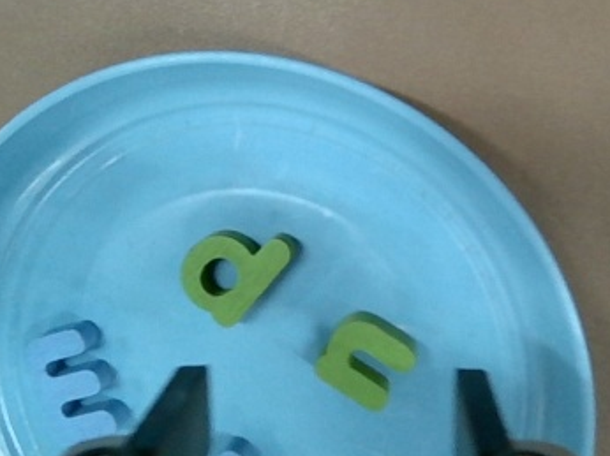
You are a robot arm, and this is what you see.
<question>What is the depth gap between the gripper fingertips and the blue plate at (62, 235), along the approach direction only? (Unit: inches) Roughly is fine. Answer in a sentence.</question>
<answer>Along the gripper's pointing direction, the blue plate at (62, 235) lies ahead of the fingertips by 2 inches.</answer>
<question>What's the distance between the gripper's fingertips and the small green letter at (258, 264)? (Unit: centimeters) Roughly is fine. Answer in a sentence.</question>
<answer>The distance separating the small green letter at (258, 264) from the fingertips is 5 centimeters.</answer>
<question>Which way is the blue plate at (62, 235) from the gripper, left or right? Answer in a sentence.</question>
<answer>With the gripper as reference, the blue plate at (62, 235) sits to the left.</answer>
